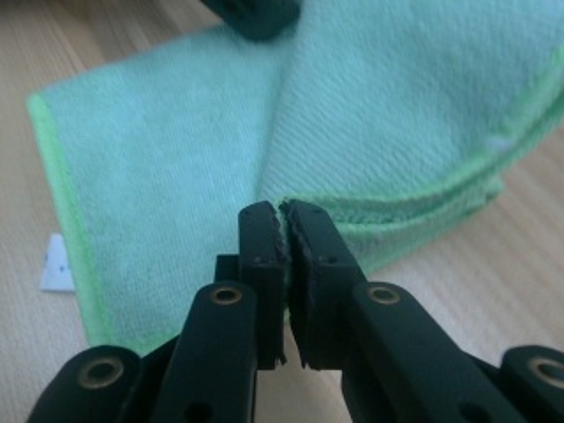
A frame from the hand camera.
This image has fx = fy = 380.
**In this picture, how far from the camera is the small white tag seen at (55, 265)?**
132mm.

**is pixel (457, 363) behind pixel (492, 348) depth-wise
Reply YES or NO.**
NO.

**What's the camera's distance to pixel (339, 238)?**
84mm.

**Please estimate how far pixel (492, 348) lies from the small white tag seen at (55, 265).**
146mm.

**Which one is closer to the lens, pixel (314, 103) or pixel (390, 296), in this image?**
Pixel (390, 296).

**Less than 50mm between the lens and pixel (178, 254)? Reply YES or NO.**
NO.

